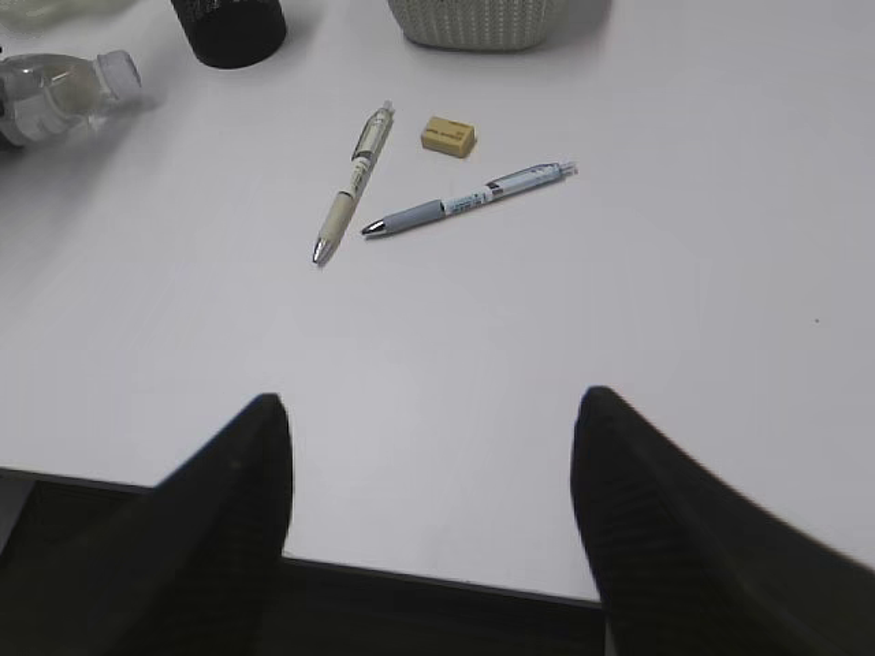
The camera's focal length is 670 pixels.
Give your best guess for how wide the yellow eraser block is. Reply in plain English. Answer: The width of the yellow eraser block is 2.2 cm.
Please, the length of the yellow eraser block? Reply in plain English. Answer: End to end, the yellow eraser block spans about 3.4 cm.
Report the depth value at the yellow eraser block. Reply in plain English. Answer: The yellow eraser block sits 44.8 cm from the camera.
